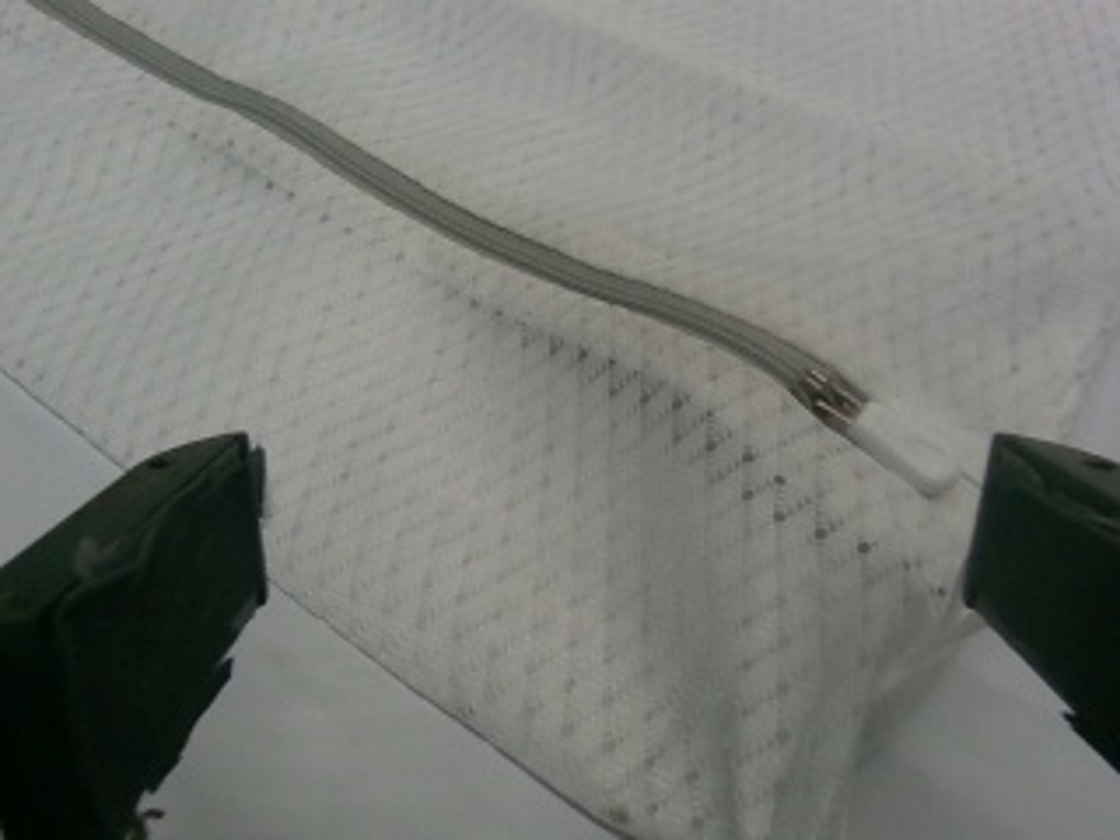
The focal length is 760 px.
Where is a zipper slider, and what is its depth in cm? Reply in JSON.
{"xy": [908, 449], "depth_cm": 14.7}
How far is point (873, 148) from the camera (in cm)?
19.6
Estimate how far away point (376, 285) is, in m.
0.180
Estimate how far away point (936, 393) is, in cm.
15.8
